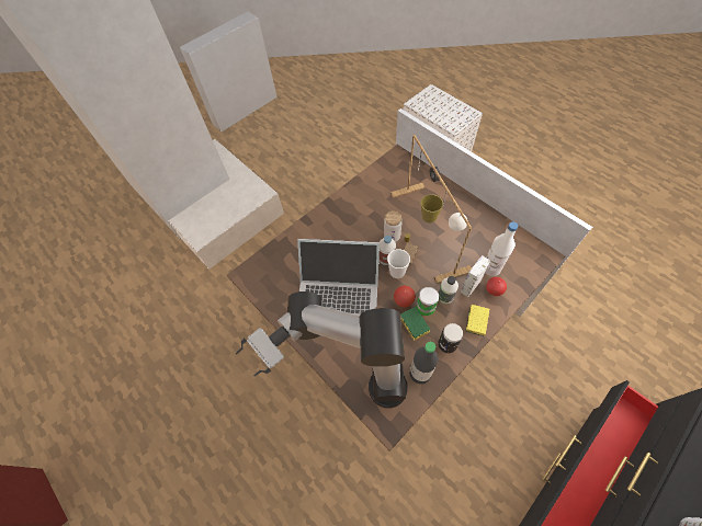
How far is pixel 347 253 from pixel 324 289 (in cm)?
18.3

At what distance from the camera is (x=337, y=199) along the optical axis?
1.89 m

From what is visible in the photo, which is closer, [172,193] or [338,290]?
[338,290]

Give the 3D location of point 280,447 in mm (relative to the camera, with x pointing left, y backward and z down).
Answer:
(339, -1954, 886)

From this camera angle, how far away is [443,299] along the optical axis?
1580mm

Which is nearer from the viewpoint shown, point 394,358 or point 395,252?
point 394,358

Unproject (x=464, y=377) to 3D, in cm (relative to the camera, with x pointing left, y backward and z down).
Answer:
(-57.9, -208.0, 58.5)

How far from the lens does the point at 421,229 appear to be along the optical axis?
1.79 meters

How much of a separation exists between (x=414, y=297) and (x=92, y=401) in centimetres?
176.7

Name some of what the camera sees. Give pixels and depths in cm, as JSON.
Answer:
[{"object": "can", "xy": [427, 300], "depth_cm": 149.5}, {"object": "cup", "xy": [431, 205], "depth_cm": 161.9}, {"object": "bottle", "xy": [448, 289], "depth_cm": 151.4}]

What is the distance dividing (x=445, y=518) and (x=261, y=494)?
0.83 metres

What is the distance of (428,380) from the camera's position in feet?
4.75

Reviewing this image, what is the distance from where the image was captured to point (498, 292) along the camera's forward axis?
156.1 cm

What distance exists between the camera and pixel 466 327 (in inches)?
60.44

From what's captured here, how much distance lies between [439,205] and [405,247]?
229 mm

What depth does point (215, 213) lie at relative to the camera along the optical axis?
2424 millimetres

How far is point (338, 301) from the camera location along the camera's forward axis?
161.5cm

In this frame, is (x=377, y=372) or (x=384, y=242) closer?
(x=377, y=372)
